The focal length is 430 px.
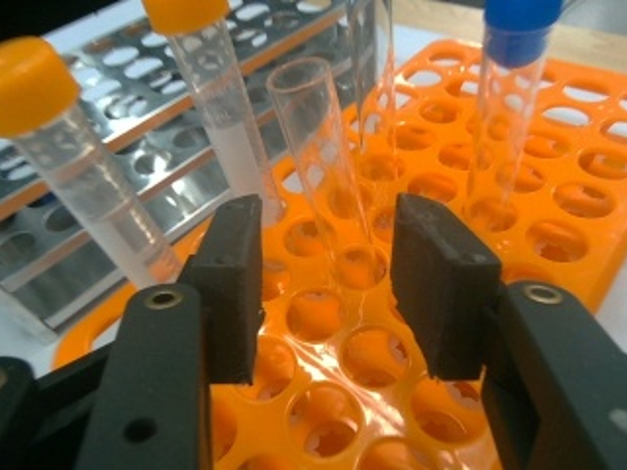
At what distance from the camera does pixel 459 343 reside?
3.09 inches

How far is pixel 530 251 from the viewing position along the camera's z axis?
0.137 metres

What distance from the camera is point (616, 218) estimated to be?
0.465ft

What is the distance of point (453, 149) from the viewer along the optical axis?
17.5 centimetres

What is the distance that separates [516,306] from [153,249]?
95mm

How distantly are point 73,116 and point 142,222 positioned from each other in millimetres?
34

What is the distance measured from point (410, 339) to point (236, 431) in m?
0.054

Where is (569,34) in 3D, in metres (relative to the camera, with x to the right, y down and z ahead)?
(0.213, -0.168, 0.361)

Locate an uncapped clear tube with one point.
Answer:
(326,155)

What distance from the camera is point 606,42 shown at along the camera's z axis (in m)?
0.347

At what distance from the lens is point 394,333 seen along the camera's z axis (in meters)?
0.124

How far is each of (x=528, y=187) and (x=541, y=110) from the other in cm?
5.0

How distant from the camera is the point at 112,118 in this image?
175 millimetres

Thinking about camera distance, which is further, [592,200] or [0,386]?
[592,200]

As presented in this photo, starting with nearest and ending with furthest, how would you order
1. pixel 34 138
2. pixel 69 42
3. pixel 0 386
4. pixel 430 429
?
pixel 0 386
pixel 34 138
pixel 430 429
pixel 69 42

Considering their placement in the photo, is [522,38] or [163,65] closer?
[522,38]

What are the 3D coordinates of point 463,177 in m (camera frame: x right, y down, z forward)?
(0.056, -0.022, 0.162)

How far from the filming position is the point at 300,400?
11.4 cm

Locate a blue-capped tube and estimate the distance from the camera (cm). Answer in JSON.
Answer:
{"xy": [510, 89], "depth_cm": 10.5}
